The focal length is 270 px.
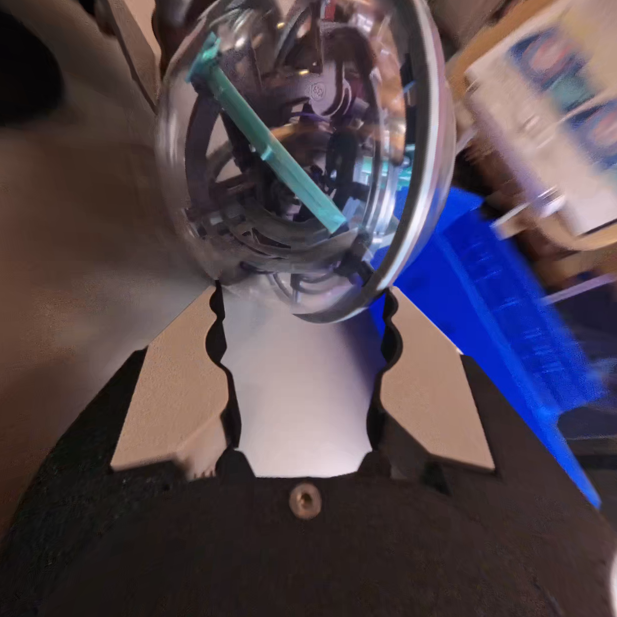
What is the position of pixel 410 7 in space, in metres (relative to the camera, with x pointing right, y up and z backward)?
(0.033, 0.096, -0.088)

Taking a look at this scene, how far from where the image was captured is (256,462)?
0.17m

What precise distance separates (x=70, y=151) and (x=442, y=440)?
26.7 centimetres

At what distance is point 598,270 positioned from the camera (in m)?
1.28

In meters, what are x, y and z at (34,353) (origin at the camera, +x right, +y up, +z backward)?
(-0.132, -0.022, -0.131)

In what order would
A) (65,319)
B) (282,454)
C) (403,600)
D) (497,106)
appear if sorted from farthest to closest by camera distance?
1. (497,106)
2. (282,454)
3. (65,319)
4. (403,600)

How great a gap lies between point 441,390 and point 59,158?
0.26 meters

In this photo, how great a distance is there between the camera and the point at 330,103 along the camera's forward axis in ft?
0.34

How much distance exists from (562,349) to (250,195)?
0.41m

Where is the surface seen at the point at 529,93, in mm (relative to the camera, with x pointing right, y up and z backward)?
(289, 280, -362)

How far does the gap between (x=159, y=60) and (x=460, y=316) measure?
253 millimetres

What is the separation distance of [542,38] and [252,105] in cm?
49.2

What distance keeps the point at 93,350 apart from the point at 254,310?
102 millimetres

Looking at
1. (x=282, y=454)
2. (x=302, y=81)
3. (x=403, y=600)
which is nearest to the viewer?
(x=403, y=600)

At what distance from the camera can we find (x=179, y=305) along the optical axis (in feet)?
0.60

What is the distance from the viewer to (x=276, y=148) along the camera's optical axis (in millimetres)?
98

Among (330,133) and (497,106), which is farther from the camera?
(497,106)

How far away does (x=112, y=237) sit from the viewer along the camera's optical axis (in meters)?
0.18

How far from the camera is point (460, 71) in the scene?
1.325 feet

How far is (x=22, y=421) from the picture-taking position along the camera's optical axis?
0.390ft

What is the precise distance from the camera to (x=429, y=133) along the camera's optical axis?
3.50 inches

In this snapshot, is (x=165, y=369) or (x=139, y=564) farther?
(x=165, y=369)

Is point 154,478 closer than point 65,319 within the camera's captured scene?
Yes
